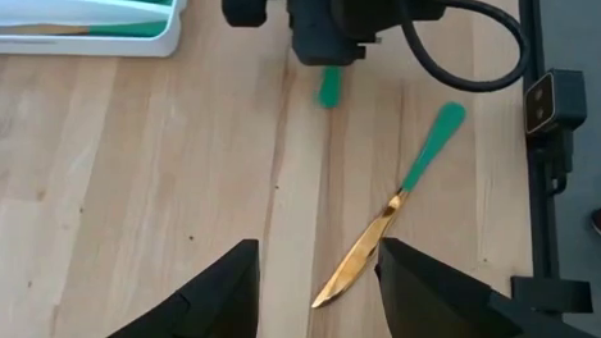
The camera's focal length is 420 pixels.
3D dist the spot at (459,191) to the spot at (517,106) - 10 centimeters
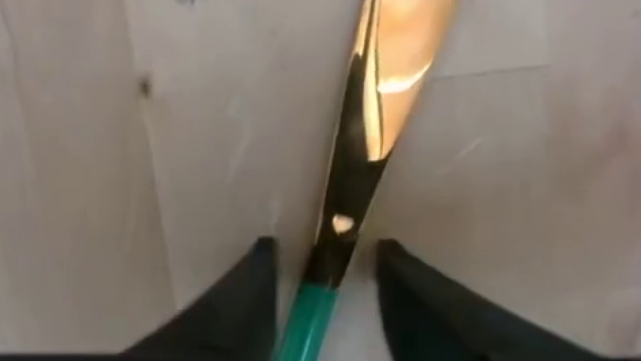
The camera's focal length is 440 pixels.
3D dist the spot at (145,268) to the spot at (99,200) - 2 centimeters
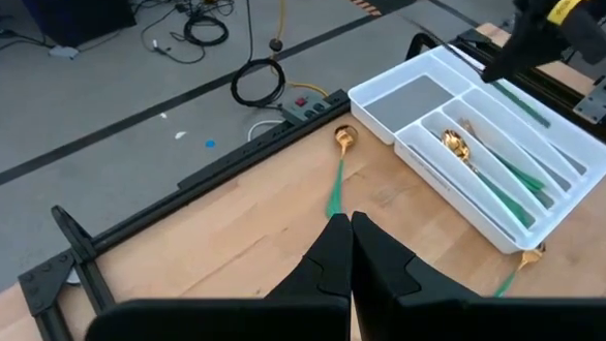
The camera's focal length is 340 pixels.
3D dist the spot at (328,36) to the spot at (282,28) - 31 centimeters
